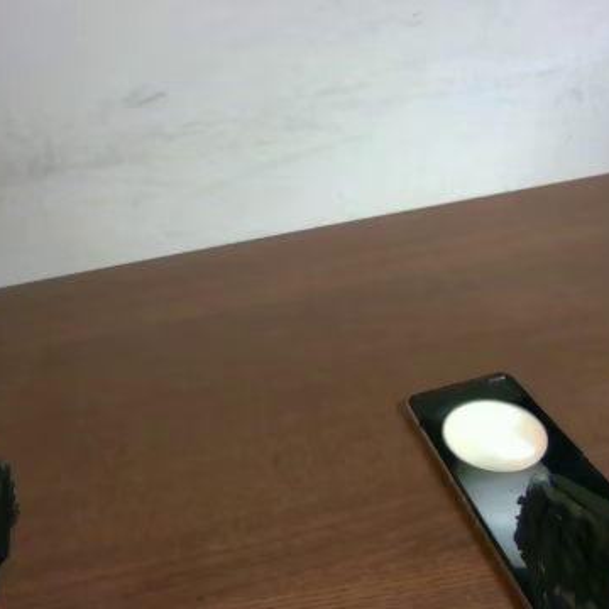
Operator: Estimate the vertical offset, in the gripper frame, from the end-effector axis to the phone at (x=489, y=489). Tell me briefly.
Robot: Shift 14.0 centimeters down.
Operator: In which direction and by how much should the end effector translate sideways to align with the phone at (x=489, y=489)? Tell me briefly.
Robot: 11.1 centimeters right to line up with the phone at (x=489, y=489).
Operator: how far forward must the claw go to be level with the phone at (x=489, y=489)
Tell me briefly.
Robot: About 14.5 centimeters along the axis.
